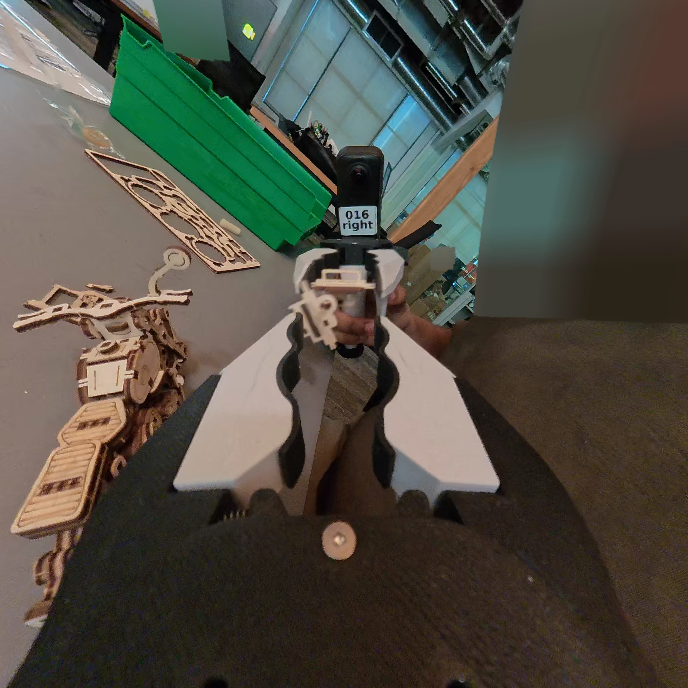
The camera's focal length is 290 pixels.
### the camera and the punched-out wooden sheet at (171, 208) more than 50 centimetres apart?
No

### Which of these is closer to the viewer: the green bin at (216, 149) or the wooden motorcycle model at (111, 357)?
The wooden motorcycle model

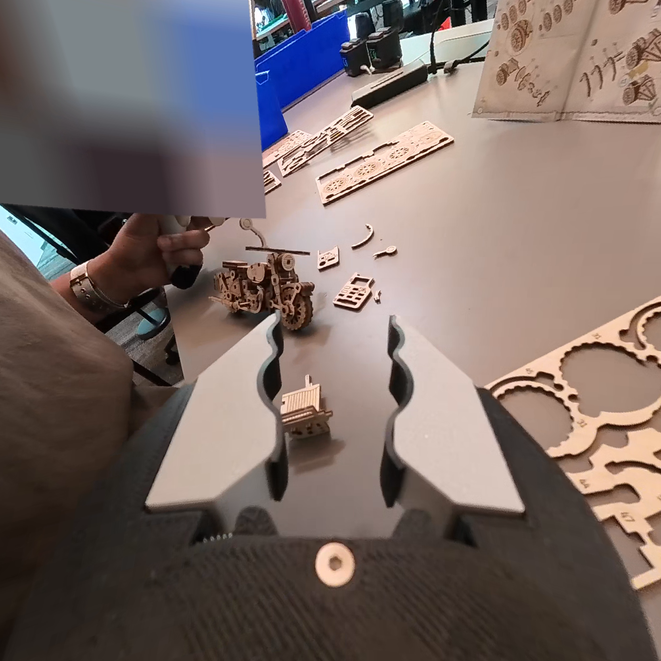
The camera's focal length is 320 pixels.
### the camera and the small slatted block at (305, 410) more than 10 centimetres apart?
Yes

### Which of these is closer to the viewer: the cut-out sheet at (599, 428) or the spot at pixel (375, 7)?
The cut-out sheet at (599, 428)

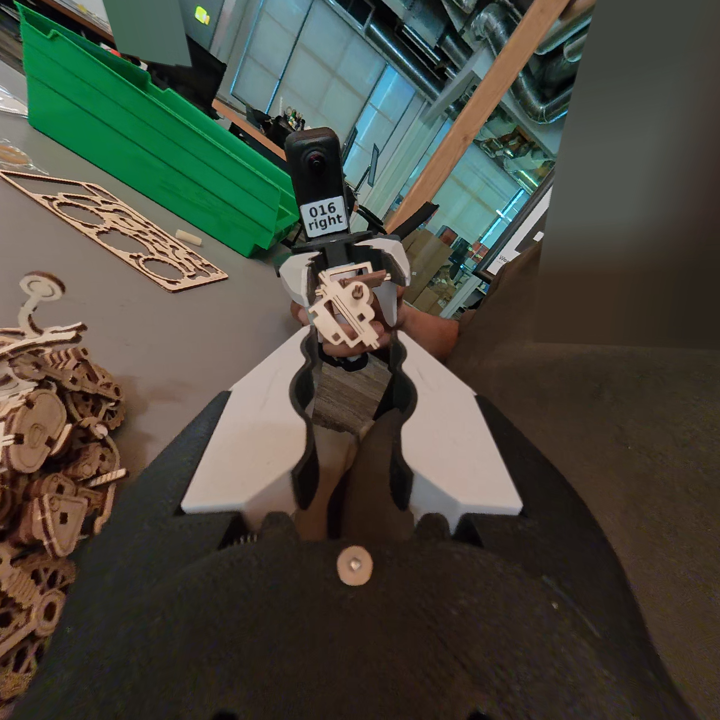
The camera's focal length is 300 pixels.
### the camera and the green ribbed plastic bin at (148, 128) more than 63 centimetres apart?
No

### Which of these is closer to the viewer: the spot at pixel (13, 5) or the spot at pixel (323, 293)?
The spot at pixel (323, 293)

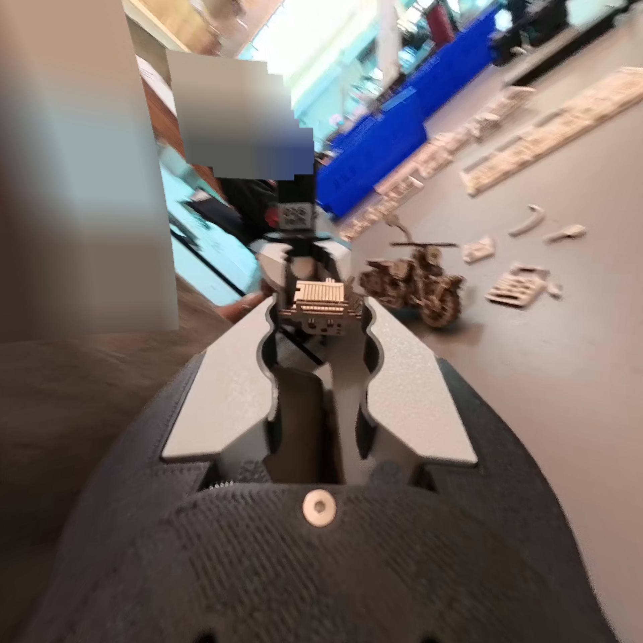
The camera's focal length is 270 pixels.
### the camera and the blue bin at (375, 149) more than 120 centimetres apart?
No

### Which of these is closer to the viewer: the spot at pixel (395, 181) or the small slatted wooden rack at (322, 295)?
The small slatted wooden rack at (322, 295)

